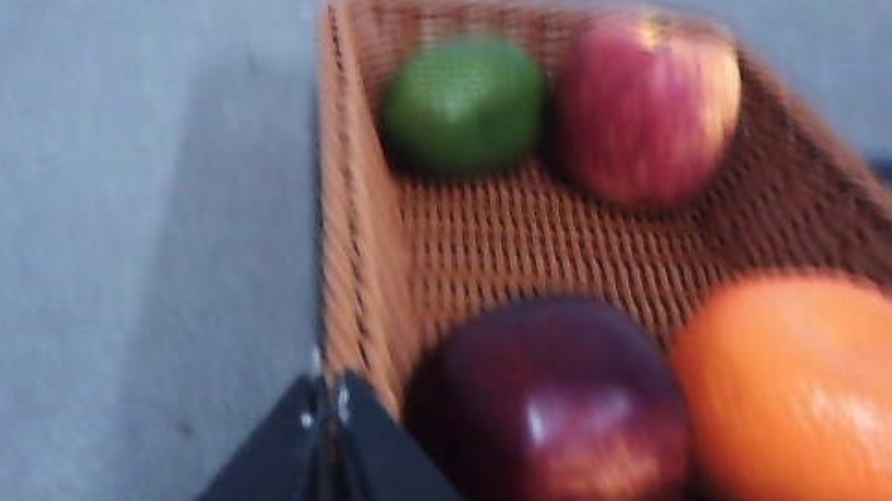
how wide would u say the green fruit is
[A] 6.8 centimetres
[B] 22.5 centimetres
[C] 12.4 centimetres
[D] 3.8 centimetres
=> A
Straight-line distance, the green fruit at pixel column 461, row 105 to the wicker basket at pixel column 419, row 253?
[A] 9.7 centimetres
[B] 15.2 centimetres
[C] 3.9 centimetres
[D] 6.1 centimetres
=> D
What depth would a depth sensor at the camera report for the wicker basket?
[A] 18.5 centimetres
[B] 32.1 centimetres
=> B
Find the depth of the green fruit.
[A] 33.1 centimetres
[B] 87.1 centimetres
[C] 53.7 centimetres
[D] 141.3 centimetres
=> A
